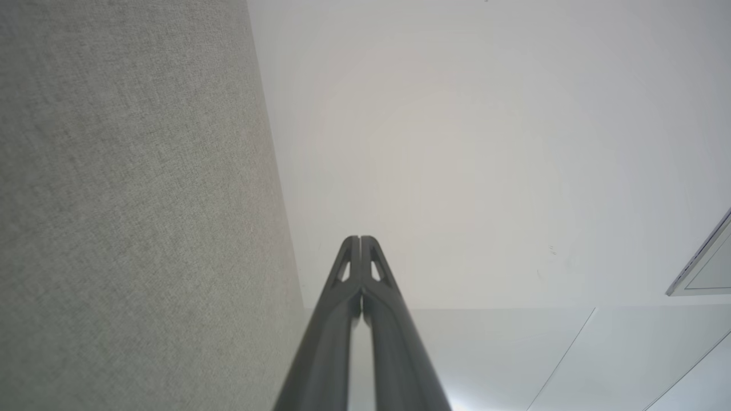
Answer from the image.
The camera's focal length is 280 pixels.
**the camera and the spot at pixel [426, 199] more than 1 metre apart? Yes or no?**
no

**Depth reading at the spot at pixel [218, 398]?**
Close to 0.25 metres.

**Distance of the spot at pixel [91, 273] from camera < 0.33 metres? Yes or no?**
yes

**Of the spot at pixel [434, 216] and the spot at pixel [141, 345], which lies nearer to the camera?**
The closer one is the spot at pixel [141, 345].

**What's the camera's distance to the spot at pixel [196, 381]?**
About 0.22 metres from the camera.

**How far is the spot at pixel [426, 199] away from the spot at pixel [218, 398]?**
Looks like 0.51 metres.

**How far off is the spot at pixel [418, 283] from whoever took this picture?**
Maybe 0.77 metres.

